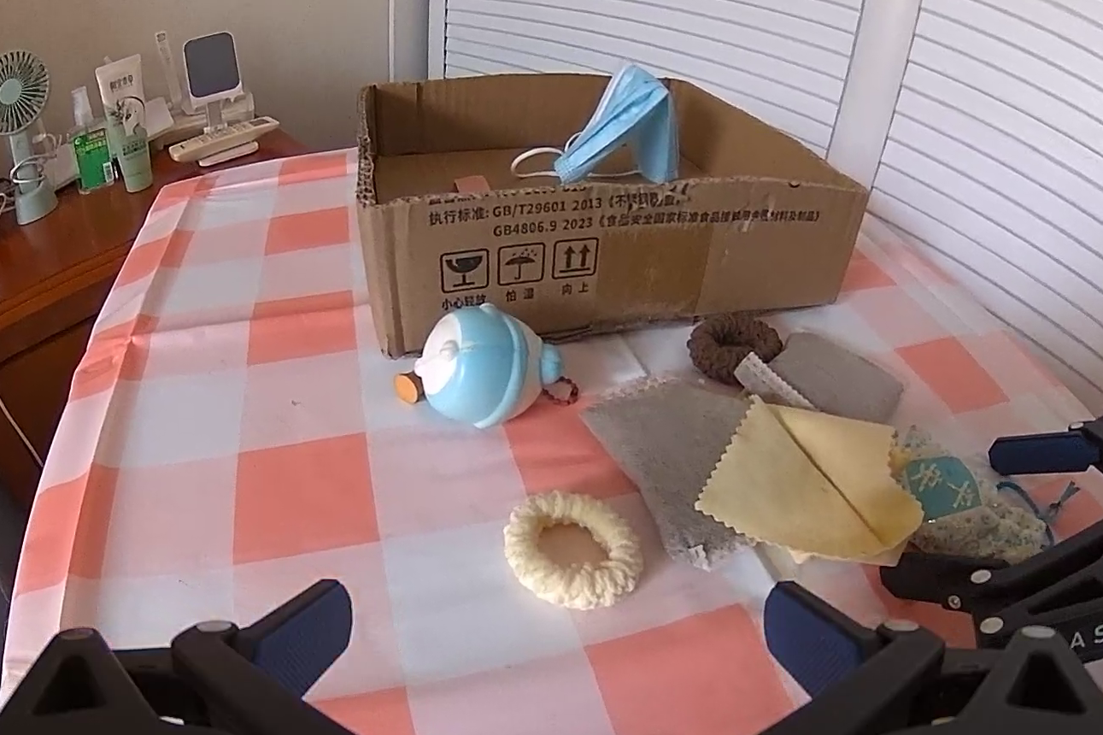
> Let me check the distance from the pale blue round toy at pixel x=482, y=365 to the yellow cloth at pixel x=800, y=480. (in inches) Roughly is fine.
Roughly 5 inches
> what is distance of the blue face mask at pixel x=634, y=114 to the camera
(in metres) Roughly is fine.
Roughly 0.35 metres
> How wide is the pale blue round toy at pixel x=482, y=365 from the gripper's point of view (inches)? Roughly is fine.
Roughly 2 inches
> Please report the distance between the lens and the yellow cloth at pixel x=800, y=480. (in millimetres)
Roughly 213 millimetres
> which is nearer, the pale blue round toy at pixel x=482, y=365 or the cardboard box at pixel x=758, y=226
The pale blue round toy
